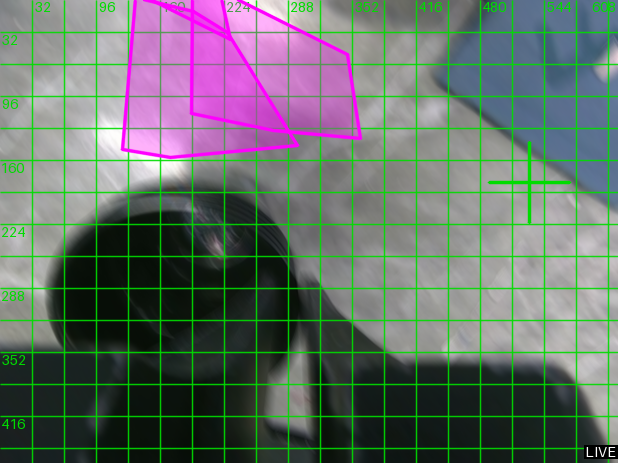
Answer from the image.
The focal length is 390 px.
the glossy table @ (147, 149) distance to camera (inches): 9.1
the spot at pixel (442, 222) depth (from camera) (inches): 10.5
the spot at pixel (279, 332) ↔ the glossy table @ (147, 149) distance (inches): 5.6
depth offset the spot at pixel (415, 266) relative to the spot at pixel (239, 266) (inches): 2.5
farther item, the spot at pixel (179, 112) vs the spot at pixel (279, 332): spot at pixel (179, 112)
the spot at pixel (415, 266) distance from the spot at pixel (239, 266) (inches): 5.1
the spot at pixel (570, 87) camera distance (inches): 9.3
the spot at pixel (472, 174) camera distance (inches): 10.0
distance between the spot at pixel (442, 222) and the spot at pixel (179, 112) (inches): 7.1
